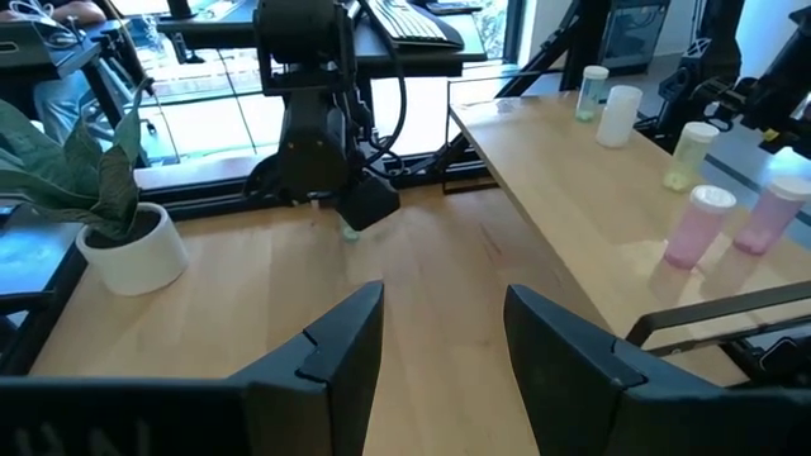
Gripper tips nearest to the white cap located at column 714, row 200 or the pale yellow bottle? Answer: The white cap.
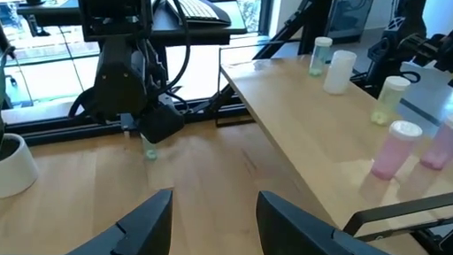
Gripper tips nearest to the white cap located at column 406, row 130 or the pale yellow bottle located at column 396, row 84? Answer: The white cap.
